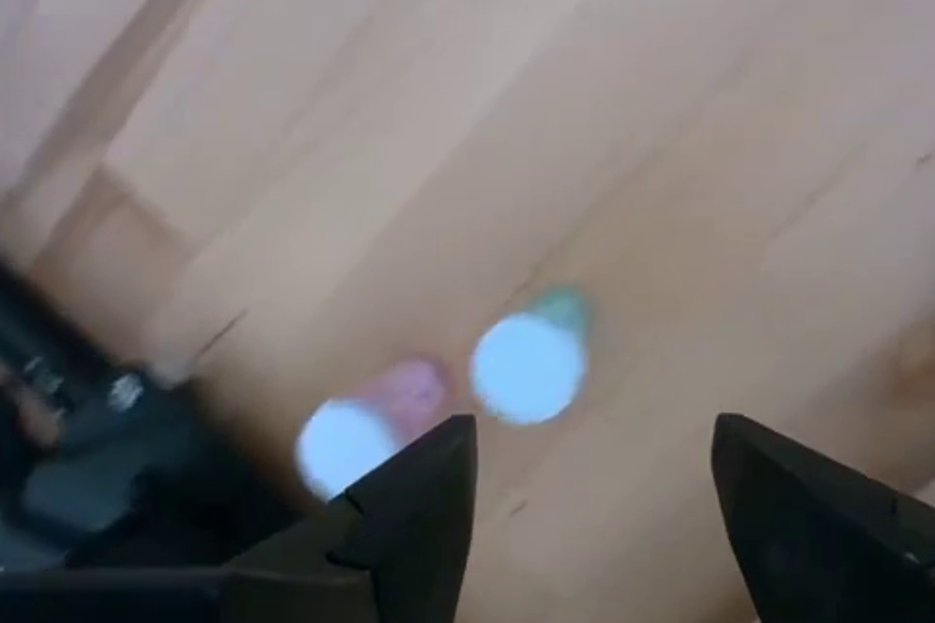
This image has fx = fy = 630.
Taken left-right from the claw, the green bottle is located 11 mm to the left.
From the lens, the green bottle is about 152 mm away.
